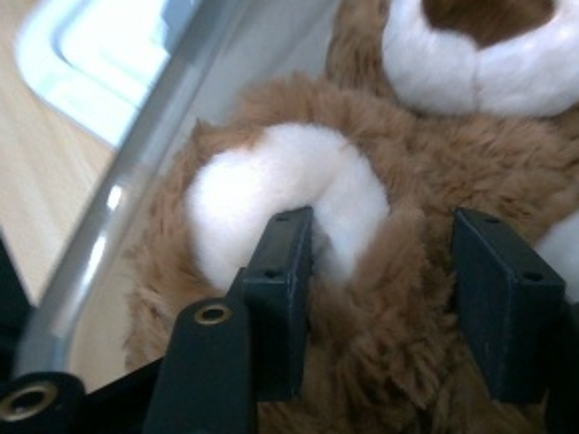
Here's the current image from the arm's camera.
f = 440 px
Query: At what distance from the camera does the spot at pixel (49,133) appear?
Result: 25.4 cm
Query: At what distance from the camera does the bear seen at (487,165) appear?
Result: 11.3 cm
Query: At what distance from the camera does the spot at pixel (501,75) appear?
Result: 11.3 cm
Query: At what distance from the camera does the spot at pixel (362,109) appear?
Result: 12.4 cm
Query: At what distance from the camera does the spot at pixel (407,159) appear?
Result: 11.9 cm
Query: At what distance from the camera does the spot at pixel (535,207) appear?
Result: 9.6 cm
